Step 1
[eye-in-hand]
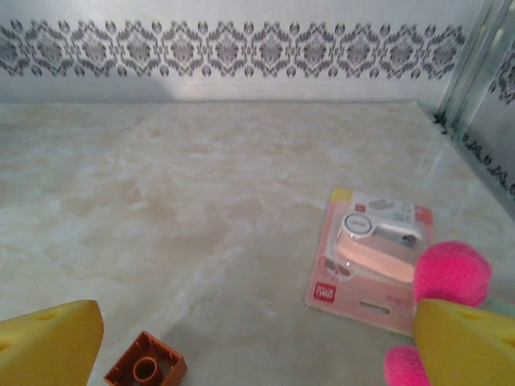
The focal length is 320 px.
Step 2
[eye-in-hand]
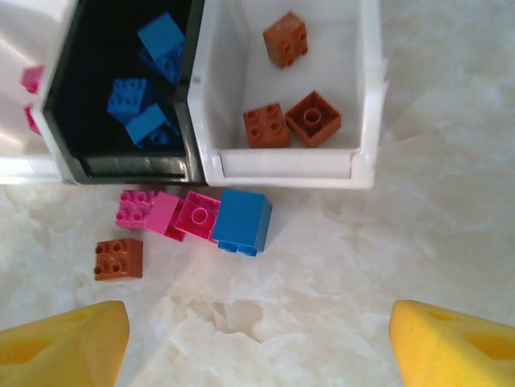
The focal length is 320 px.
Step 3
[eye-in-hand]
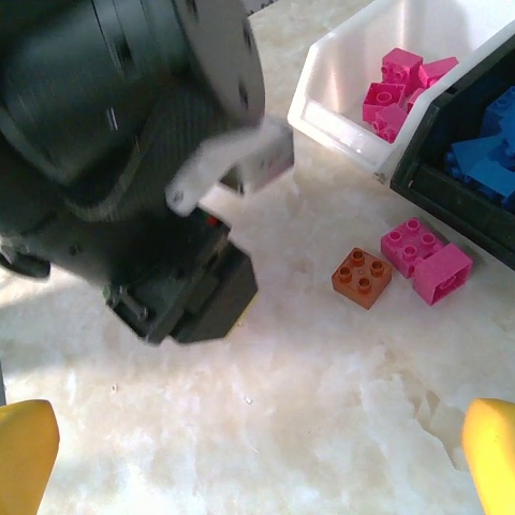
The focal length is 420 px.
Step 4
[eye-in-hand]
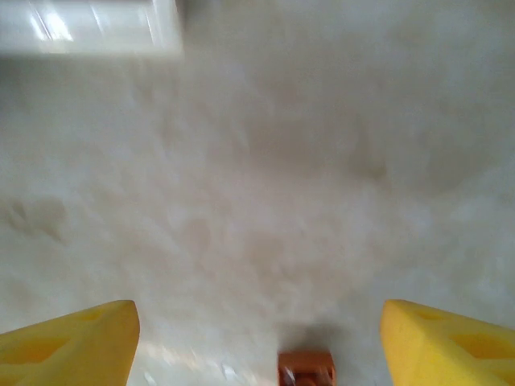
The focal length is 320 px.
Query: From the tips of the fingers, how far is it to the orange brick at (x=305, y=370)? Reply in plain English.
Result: Straight-line range from the fingertips to the orange brick at (x=305, y=370): 103 millimeters.
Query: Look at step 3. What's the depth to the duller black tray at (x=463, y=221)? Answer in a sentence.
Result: The depth of the duller black tray at (x=463, y=221) is 286 millimeters.
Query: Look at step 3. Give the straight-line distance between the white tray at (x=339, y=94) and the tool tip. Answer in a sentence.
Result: The separation between the fingertips and the white tray at (x=339, y=94) measures 375 millimeters.
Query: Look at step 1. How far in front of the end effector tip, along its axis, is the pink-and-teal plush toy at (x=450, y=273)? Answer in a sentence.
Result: Counting only the direction the gripper points, the pink-and-teal plush toy at (x=450, y=273) is ahead of the jaw tips by 67 millimeters.
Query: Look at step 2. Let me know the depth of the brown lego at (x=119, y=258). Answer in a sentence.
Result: The image puts the brown lego at (x=119, y=258) at a depth of 253 millimeters.
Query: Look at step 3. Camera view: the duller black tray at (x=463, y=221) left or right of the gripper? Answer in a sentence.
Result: Compared with the jaws, the duller black tray at (x=463, y=221) is off to the right.
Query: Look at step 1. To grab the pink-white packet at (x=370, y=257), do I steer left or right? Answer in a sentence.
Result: To bring the tool in line with the pink-white packet at (x=370, y=257), nudge it right.
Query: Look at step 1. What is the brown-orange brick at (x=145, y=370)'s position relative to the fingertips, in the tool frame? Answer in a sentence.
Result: The three-part move needed to put the fingertips on the brown-orange brick at (x=145, y=370) is 66 millimeters left, 98 millimeters down and 52 millimeters forward.
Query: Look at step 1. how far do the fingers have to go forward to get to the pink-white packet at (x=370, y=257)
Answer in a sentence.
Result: Projected onto the approach axis, the distance from the fingertips to the pink-white packet at (x=370, y=257) comes to 128 millimeters.
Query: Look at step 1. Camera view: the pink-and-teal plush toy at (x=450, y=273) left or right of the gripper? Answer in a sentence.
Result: To bring the tool in line with the pink-and-teal plush toy at (x=450, y=273), nudge it right.
